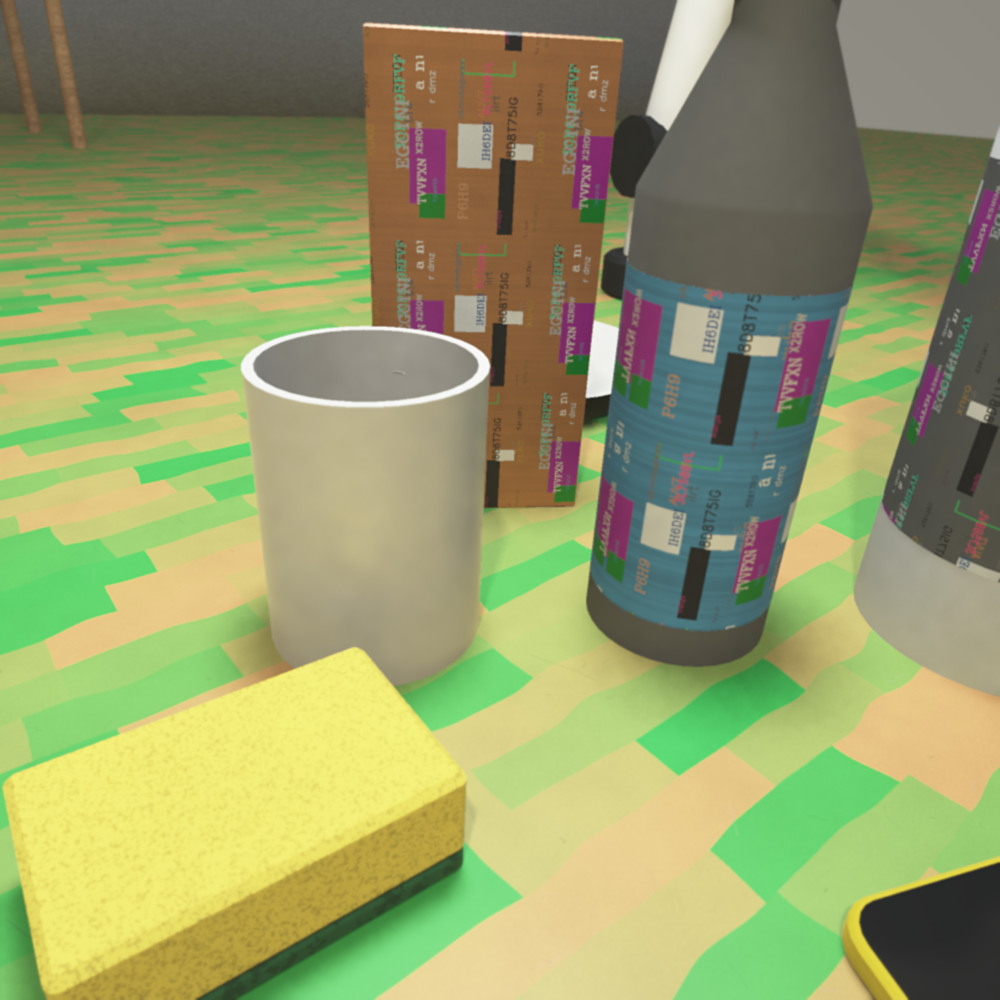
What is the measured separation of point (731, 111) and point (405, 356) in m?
0.122

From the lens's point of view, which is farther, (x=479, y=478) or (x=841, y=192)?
(x=479, y=478)

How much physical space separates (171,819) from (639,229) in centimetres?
18.5

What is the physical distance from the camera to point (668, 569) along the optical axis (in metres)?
0.245

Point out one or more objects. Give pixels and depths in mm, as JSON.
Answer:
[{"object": "mug", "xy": [370, 493], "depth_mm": 212}, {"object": "box", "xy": [496, 223], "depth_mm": 290}]

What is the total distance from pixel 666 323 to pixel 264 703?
14.4cm

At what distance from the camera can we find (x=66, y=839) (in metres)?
0.156

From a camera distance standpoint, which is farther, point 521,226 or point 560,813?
point 521,226

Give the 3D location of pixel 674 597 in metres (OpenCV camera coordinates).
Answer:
(0.055, 0.031, 0.249)

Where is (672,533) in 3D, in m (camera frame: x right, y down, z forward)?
(0.053, 0.010, 0.239)

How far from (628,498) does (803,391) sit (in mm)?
60

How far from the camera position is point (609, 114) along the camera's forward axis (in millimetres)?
277

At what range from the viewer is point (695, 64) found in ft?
1.939

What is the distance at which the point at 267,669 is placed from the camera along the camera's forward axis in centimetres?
24.9

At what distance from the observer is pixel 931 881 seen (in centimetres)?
18.4

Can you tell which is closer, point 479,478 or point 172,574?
point 479,478

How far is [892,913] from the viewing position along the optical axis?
176mm

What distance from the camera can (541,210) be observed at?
0.952 ft
